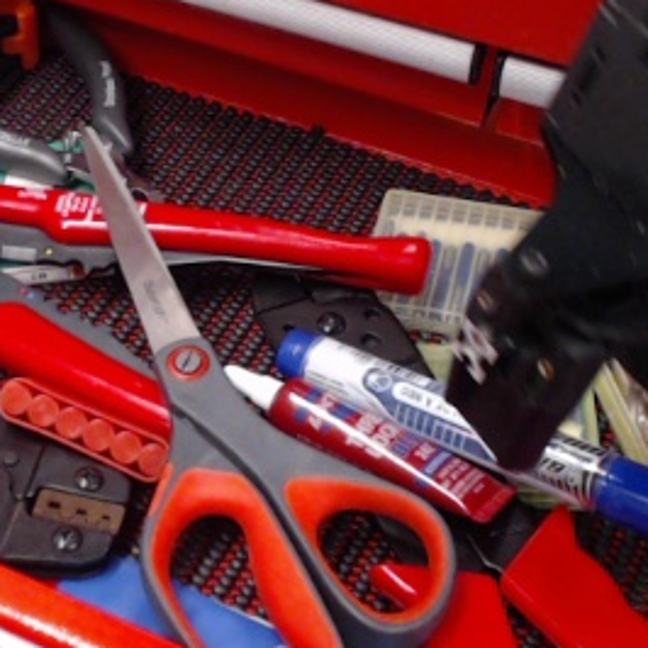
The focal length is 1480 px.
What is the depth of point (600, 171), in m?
0.30
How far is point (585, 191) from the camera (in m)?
0.30
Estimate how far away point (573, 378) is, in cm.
29.7
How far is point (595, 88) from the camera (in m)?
0.30
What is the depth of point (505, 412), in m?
0.33
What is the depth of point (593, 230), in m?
0.29
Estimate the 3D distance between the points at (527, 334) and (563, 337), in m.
0.007
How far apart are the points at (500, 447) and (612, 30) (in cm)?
9.2
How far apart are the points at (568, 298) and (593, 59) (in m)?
0.05
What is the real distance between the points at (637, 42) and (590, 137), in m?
0.02
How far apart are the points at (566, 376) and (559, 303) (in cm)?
1.5
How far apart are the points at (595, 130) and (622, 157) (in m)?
0.008
